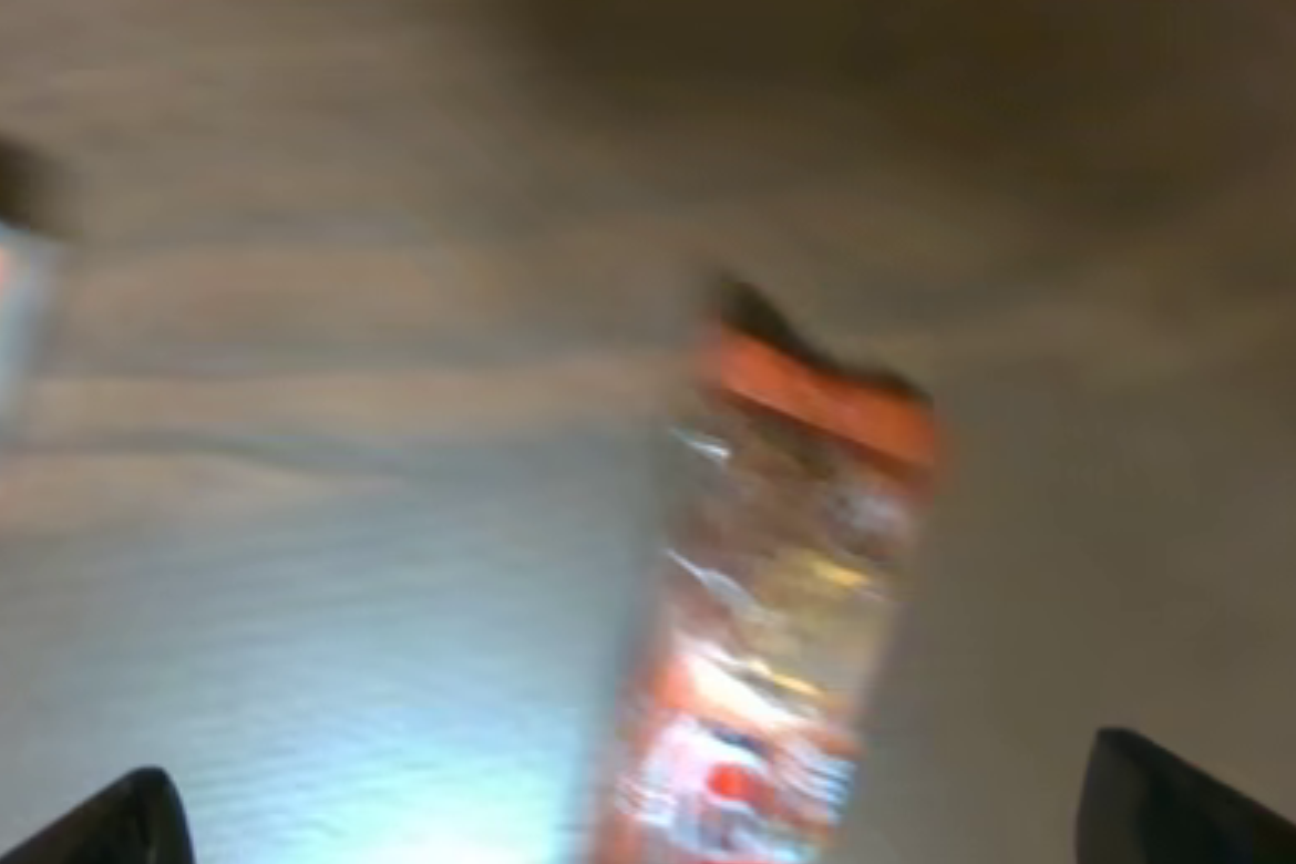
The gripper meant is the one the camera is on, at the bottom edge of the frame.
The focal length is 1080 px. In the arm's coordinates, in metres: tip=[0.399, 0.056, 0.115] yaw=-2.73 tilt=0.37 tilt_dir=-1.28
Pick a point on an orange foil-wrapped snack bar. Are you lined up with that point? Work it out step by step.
Orange foil-wrapped snack bar: at (809, 433)
Going straight down, the gripper lands at: (578, 585)
Gap right in the image ≈ 0.046 m
Gap up in the image ≈ 0.031 m
Image right, in the arm's axes = (cos(yaw), sin(yaw)) = (cos(-2.73), sin(-2.73)) = (-0.916, -0.400)
Image up, in the arm's axes = (-sin(yaw), cos(yaw)) = (0.400, -0.916)
Move = gap right · image right + gap up · image up = 0.046 · (-0.916, -0.400) + 0.031 · (0.400, -0.916) = (-0.030, -0.047) m
Target = tip + move = (0.399, 0.056) + (-0.030, -0.047) = (0.369, 0.009) m
Distance to move = √((-0.030)² + (-0.047)²) = 0.056 m
Lined up (within 0.02 m)? 0.056 ≥ 0.02, so no
